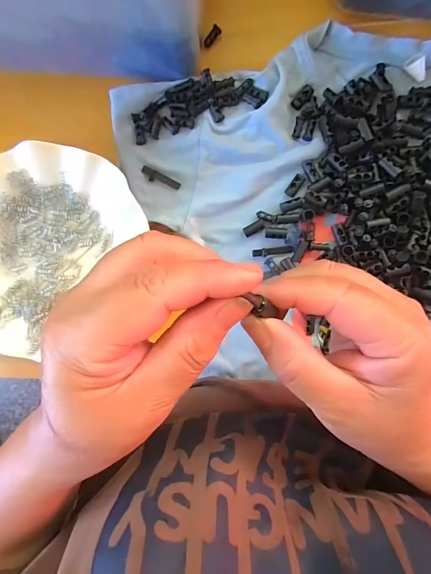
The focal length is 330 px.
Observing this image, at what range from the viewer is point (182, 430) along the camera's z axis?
23.5 cm

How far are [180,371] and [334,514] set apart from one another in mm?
131

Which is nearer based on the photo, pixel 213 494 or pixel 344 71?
pixel 213 494

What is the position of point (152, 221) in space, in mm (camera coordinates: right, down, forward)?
(-54, -55, 282)

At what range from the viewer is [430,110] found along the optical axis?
26.1cm

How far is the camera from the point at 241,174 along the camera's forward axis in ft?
0.923

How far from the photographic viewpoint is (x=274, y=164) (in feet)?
0.909

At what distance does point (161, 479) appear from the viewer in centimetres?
18.8

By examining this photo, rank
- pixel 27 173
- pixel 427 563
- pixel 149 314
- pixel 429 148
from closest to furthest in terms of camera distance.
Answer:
pixel 149 314
pixel 427 563
pixel 429 148
pixel 27 173

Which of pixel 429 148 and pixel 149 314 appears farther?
pixel 429 148

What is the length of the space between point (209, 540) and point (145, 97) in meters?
0.312

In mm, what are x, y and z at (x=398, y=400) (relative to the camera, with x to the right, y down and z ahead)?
(79, 49, 145)

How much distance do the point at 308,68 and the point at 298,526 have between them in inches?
12.58

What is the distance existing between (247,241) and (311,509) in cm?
19.2

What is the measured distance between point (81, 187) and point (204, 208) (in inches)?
4.24

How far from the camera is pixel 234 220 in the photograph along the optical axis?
28.4 cm

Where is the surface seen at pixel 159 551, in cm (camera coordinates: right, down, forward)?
(-2.6, 12.3, 15.5)

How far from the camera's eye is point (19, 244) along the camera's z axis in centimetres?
30.4

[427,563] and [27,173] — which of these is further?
[27,173]

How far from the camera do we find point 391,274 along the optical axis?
260 mm

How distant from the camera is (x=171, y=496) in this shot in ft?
0.578

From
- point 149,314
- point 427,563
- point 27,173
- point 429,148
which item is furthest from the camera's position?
point 27,173

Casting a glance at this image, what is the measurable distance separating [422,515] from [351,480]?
0.045m
